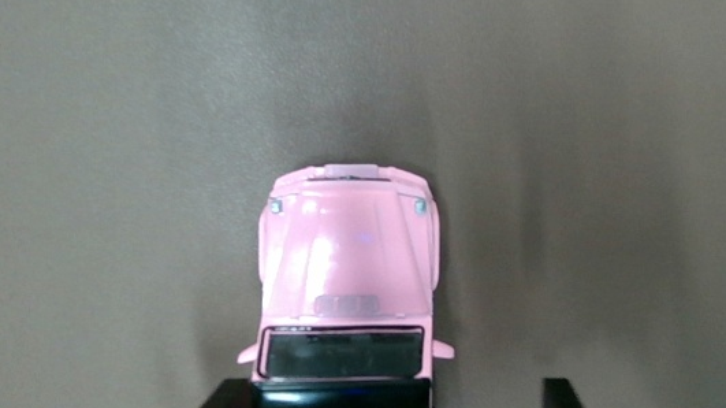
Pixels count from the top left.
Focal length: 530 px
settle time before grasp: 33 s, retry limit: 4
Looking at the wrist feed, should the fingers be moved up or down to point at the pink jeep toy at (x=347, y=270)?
up
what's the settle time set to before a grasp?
The settle time before a grasp is 33 s.
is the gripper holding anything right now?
No, nothing is gripped; the left fingertip is just close to or against the pink toy car.
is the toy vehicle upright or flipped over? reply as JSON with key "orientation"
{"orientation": "upright"}
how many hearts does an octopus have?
Three hearts
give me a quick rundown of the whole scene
A pink toy car with a dark windshield sits on a plain grey surface, seen from above and cut off by the bottom edge of the photo. Two black gripper fingertips show at the bottom, one beside the car and one off to the right. The rest of the surface is empty apart from soft shadows and reflections.
